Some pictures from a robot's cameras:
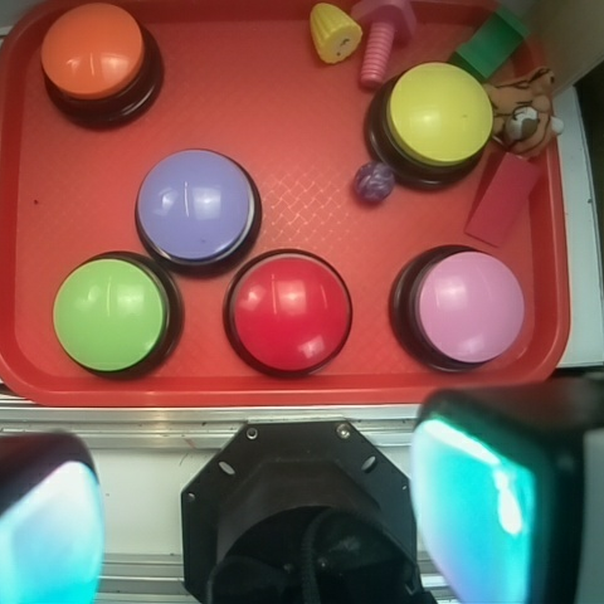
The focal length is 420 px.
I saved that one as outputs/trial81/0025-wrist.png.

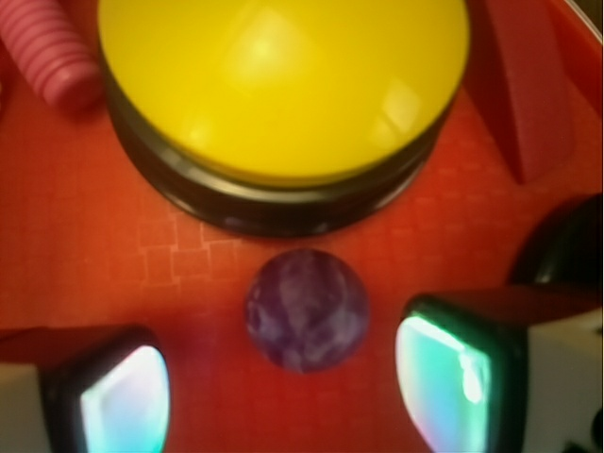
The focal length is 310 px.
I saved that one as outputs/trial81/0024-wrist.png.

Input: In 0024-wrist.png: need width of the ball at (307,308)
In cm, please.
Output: Somewhere near 2.5 cm.
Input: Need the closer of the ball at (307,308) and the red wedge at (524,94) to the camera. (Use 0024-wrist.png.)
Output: The ball is closer to the camera.
